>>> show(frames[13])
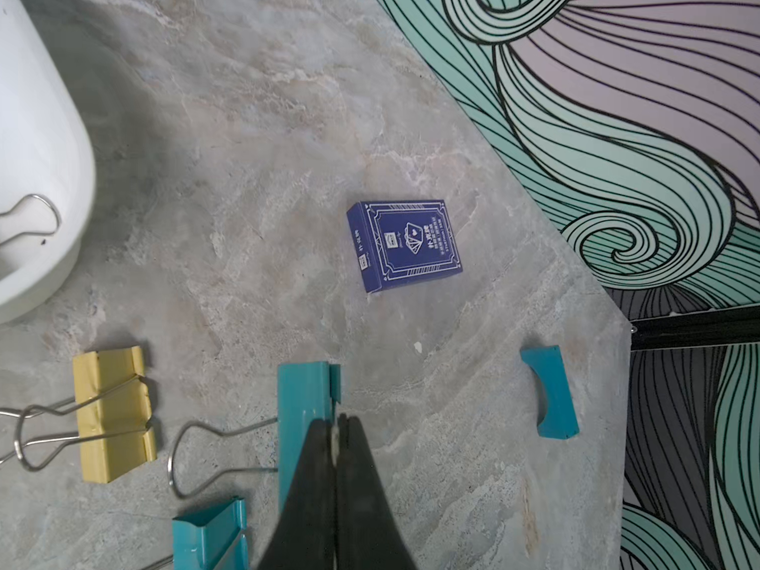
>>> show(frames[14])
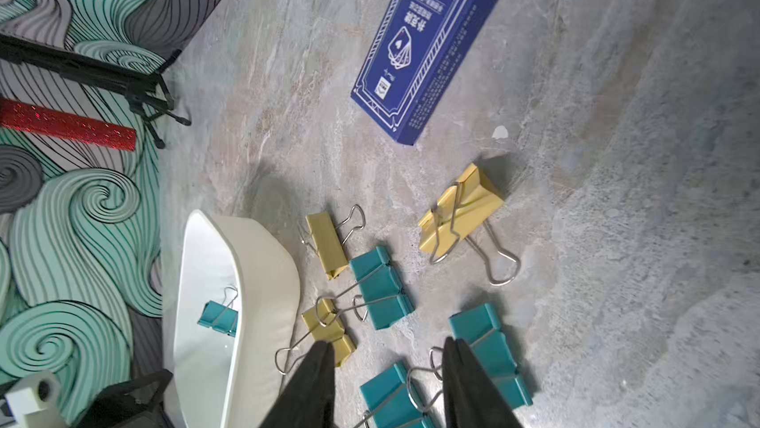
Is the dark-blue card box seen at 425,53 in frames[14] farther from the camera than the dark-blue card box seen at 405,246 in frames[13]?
No.
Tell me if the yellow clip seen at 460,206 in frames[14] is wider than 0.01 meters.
Yes.
